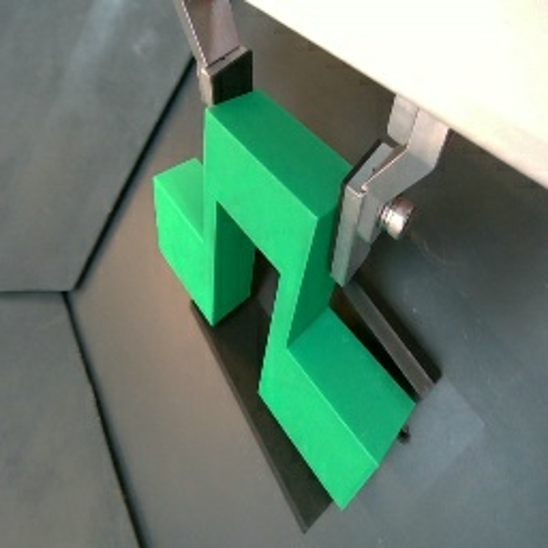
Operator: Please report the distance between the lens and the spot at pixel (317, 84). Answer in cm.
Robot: Looks like 22.6 cm.
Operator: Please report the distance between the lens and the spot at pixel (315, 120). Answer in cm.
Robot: Close to 22.4 cm.
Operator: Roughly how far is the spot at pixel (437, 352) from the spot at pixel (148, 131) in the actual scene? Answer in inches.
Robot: About 10.6 in.
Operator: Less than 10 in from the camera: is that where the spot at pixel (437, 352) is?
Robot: yes
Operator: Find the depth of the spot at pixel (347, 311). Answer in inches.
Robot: The camera is 7.5 in from the spot at pixel (347, 311).
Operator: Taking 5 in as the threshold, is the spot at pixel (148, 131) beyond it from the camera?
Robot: yes
